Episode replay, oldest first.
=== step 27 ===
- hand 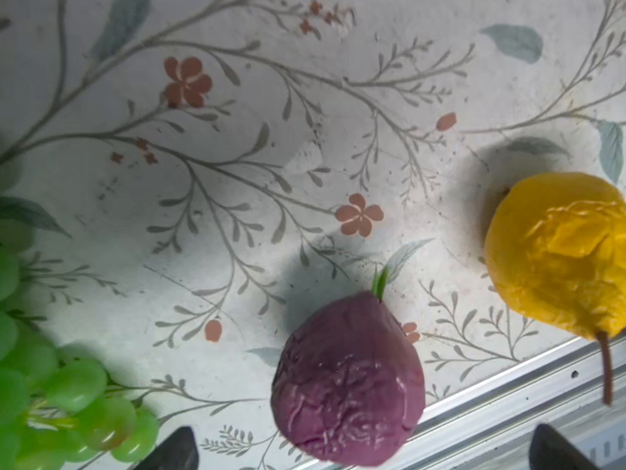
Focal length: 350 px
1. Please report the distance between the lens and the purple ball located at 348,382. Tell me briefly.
About 4.3 in.
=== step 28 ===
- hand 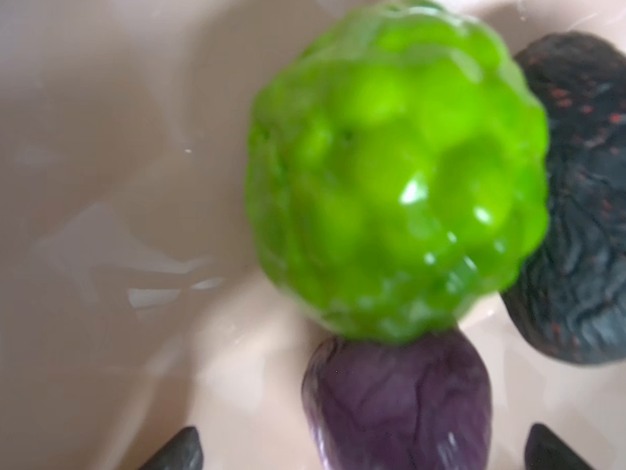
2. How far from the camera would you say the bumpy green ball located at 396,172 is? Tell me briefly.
About 2.1 in from the camera.
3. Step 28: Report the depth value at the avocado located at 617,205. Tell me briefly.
About 2.9 in.
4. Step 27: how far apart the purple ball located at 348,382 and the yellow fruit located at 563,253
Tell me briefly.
About 3.2 in.
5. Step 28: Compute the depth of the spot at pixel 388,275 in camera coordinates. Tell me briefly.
2.3 in or so.
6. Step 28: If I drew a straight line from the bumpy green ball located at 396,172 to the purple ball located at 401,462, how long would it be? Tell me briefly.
About 2.5 in, straight-line.
